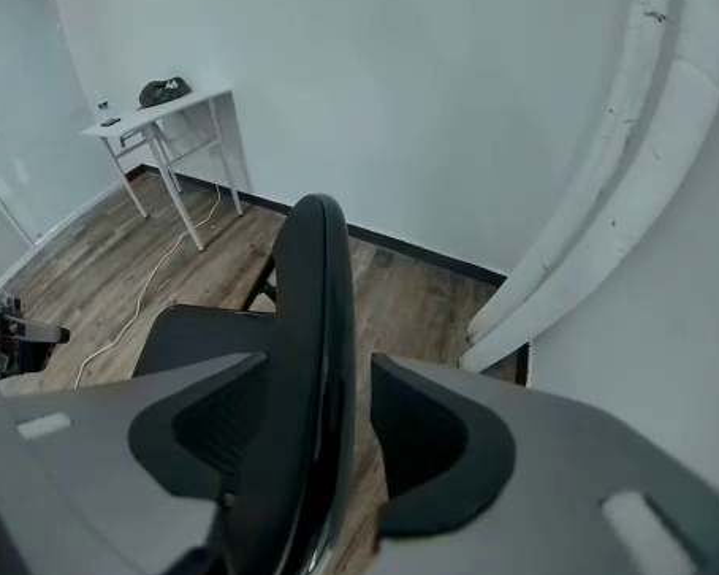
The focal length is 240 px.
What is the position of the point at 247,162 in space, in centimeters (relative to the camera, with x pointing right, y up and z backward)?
(-64.9, 72.7, -117.6)

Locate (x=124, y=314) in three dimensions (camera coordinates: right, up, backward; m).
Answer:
(-1.231, -0.210, -0.932)

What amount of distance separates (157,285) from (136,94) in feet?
5.006

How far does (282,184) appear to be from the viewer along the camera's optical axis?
4.034 feet

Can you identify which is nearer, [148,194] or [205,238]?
[205,238]

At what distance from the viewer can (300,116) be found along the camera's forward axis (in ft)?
2.869

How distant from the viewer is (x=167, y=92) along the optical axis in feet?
2.473

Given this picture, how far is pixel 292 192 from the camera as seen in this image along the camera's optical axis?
125.0 centimetres

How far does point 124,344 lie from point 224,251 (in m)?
0.736

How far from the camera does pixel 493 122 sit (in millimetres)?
669

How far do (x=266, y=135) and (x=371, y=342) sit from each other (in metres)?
1.124

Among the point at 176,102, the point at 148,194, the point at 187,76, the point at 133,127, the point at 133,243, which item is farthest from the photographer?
the point at 148,194

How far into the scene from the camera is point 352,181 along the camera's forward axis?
106.5 centimetres

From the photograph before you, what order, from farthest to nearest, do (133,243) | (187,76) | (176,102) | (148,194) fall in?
(148,194) > (133,243) > (187,76) > (176,102)

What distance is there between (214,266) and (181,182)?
1.170 m

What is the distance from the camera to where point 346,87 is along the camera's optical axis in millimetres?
728

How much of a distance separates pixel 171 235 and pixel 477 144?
70.27 inches

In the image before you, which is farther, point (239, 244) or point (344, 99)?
point (239, 244)

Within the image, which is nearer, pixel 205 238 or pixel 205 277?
pixel 205 277

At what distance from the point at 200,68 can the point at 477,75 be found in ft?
4.377

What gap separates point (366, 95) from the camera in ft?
2.405

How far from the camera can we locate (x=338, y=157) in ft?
3.246

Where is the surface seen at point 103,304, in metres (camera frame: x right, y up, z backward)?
(-1.445, -0.183, -0.935)
